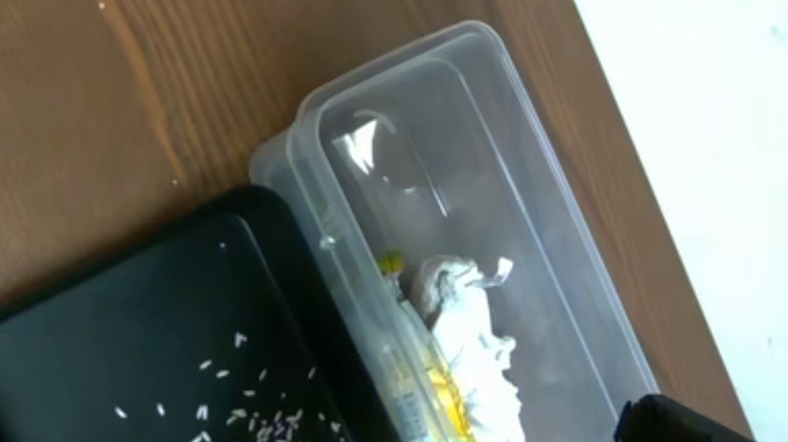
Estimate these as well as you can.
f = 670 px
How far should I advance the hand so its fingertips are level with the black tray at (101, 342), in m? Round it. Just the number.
0.20
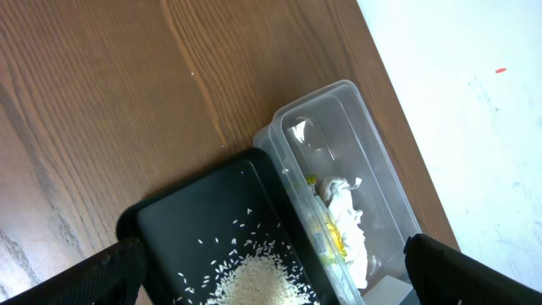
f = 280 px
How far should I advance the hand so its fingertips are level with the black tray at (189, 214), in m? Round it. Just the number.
0.20
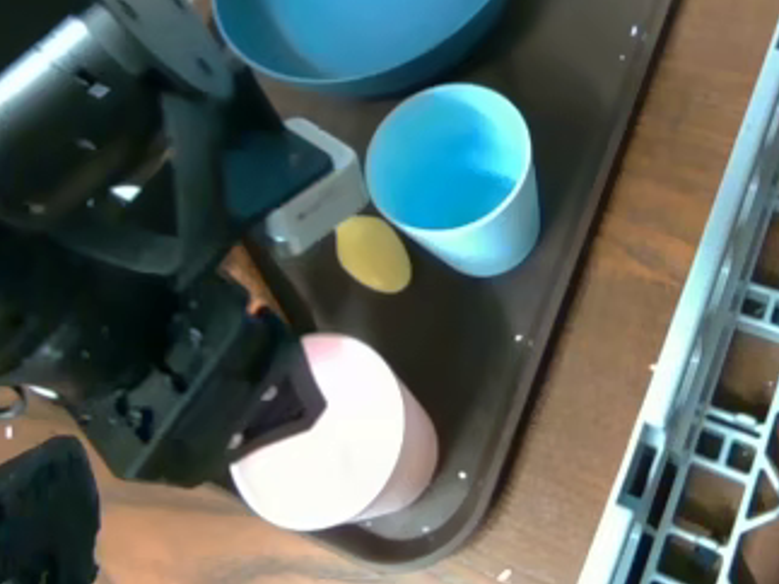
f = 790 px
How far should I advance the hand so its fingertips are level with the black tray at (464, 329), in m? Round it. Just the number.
0.27
